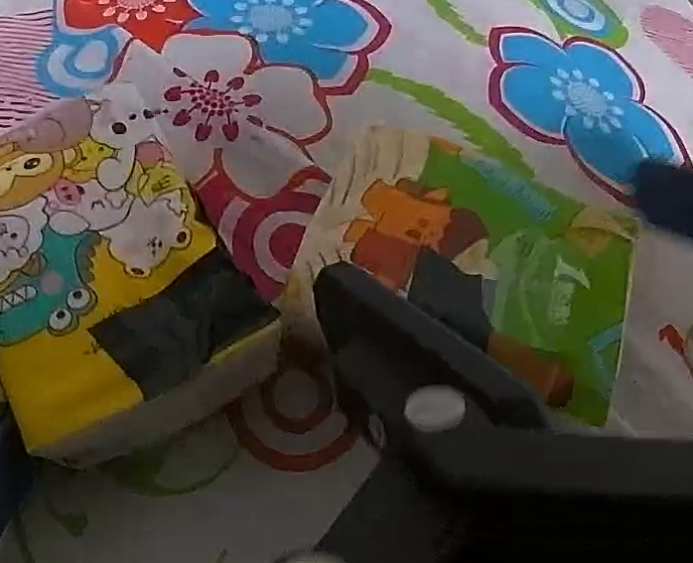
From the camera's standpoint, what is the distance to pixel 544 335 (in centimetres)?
11.6

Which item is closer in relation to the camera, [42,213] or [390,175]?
[42,213]

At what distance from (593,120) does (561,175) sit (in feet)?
0.12

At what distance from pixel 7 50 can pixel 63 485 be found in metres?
0.14

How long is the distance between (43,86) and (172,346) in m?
0.11

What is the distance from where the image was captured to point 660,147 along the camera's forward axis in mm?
196

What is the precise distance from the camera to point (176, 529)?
0.11m

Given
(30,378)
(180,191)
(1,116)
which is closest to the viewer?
(30,378)

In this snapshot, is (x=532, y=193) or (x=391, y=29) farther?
(x=391, y=29)

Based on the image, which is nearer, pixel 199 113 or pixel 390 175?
pixel 390 175

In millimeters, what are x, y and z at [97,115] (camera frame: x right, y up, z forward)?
(-55, 38, 126)

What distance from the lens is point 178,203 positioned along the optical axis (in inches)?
4.63

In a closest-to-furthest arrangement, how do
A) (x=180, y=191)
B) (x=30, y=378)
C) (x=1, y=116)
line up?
1. (x=30, y=378)
2. (x=180, y=191)
3. (x=1, y=116)

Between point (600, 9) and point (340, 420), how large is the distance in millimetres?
223

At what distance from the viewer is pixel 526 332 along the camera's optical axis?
0.381 feet

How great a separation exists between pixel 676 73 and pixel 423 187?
173 mm

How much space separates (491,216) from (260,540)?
0.08m

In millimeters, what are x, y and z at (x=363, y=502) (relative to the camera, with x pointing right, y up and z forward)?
(3, -25, 65)

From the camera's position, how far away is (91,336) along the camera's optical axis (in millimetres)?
101

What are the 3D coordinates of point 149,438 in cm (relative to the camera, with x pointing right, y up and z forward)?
(-3.7, -3.1, 11.1)

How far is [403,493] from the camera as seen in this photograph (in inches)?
2.61

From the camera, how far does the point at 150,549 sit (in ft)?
0.34

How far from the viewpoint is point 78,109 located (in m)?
0.13
